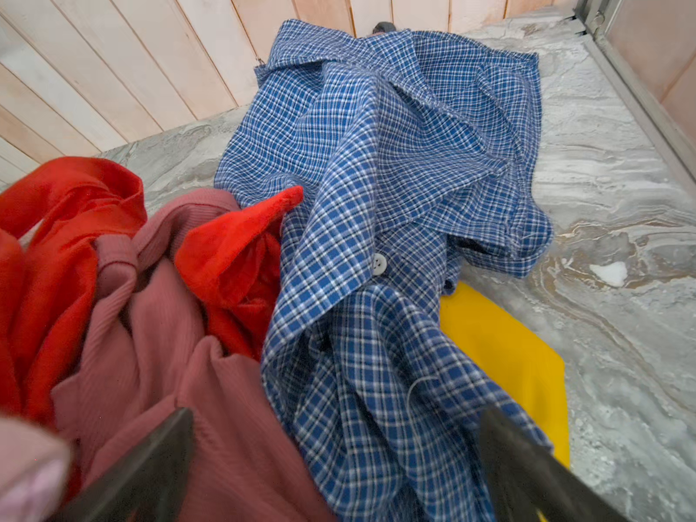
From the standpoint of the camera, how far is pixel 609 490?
0.575ft

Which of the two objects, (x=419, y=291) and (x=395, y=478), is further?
(x=419, y=291)

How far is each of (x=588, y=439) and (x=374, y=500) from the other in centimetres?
16.0

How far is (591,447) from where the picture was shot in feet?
0.605

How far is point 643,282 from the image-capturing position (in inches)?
8.39

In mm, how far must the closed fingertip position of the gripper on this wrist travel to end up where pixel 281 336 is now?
34

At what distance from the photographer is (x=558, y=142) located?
0.272 metres

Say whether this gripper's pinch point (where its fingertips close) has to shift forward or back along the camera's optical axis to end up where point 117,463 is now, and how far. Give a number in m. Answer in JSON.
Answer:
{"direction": "back", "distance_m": 0.034}

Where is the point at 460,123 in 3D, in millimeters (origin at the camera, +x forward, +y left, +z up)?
(221, -84, 97)

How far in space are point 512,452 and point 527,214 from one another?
0.164 meters

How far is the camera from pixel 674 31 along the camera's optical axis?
0.293 metres

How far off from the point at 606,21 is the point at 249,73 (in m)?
0.451

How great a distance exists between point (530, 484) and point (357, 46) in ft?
0.885

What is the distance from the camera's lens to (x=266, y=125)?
0.759 feet

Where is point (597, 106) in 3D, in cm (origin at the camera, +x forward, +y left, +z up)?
(27.7, -22.9, 13.3)

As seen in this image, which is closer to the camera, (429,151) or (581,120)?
(429,151)

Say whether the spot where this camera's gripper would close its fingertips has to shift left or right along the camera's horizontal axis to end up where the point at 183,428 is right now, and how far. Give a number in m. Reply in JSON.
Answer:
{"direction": "left", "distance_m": 0.039}

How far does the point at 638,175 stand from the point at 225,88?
0.494 m

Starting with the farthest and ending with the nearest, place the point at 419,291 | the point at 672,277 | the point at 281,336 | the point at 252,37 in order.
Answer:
1. the point at 252,37
2. the point at 672,277
3. the point at 419,291
4. the point at 281,336

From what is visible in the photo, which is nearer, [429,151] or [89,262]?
[89,262]

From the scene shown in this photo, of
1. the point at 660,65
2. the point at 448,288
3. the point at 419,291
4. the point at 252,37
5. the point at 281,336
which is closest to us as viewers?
the point at 281,336

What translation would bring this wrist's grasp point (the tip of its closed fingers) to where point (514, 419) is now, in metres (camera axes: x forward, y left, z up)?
(0.001, -0.058, 0.002)

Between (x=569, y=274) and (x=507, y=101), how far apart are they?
16.3cm

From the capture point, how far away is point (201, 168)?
39.1 centimetres

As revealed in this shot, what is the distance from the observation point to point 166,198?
1.257 ft

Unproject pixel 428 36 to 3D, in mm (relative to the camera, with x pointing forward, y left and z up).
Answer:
(296, -81, 214)

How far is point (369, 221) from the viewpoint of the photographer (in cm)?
13.2
